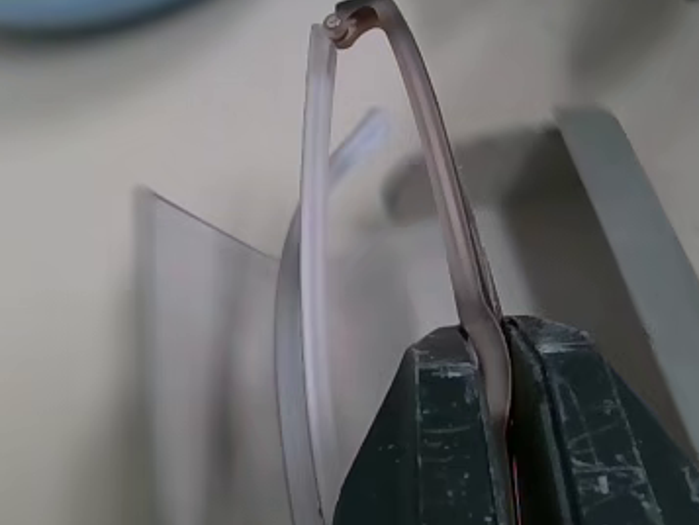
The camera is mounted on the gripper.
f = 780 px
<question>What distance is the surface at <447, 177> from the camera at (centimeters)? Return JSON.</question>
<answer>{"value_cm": 12.2}</answer>
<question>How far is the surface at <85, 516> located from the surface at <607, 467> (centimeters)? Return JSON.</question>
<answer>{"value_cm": 14.7}</answer>
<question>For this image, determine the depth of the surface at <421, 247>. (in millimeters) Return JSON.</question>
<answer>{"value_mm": 195}</answer>
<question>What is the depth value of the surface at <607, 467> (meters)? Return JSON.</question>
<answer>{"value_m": 0.066}</answer>
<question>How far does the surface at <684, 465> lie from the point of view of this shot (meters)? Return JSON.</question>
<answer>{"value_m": 0.066}</answer>
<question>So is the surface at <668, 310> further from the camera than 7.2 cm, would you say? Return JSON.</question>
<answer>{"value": true}</answer>
